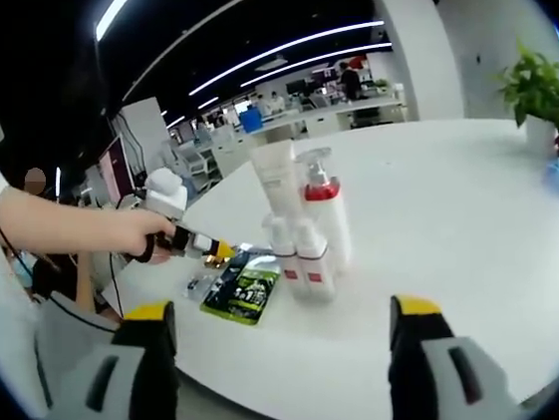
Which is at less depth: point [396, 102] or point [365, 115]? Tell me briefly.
Between point [396, 102] and point [365, 115], the lens is nearest to point [396, 102].
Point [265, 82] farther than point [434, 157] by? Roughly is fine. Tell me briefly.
Measured from the camera, point [265, 82] sits behind point [434, 157] by 4.4 meters.
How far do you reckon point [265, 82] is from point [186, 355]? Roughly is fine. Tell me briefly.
Straight-line distance, point [265, 82] to point [186, 355]: 5.9 meters.
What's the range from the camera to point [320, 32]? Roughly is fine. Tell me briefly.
Looking through the camera, point [320, 32] is about 3.1 meters away.
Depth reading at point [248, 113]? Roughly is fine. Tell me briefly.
The distance between the lens and point [248, 113] is 2.8 meters.
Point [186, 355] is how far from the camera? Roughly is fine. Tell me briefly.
In camera coordinates, point [186, 355] has a depth of 0.2 meters.
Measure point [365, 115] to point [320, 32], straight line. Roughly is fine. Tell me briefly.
The straight-line distance between point [365, 115] and point [320, 32] is 2.3 meters.
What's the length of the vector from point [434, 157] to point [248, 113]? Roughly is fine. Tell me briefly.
In the real scene, point [434, 157] and point [248, 113] are separated by 2.8 meters, point to point.
